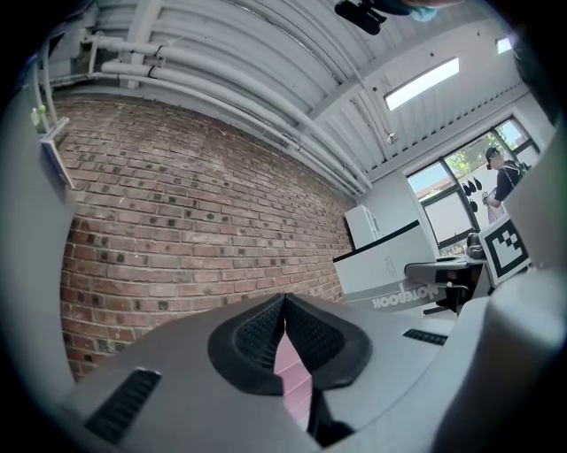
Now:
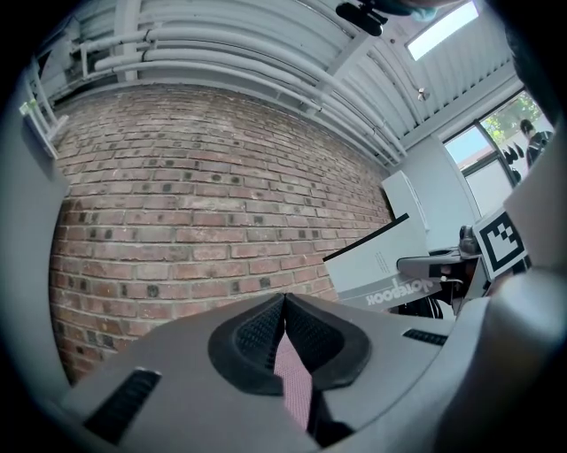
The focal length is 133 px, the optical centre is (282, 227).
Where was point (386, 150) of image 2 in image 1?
[353, 183]
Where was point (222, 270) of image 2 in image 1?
[215, 289]
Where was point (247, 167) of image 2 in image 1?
[234, 207]
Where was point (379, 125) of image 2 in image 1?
[349, 162]
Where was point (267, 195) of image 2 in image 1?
[248, 231]
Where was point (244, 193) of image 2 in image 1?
[232, 230]
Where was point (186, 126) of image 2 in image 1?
[184, 163]
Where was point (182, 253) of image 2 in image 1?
[186, 277]
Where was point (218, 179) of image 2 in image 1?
[212, 217]
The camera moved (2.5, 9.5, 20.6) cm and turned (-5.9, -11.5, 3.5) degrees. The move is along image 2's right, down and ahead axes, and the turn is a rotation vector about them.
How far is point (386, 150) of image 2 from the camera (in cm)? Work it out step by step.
In image 1: (353, 183)
Lens distortion: too large to triangulate
Depth ≈ 152.6 cm
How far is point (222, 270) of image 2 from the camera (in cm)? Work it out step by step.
In image 1: (215, 289)
Lens distortion: too large to triangulate
Depth ≈ 40.2 cm
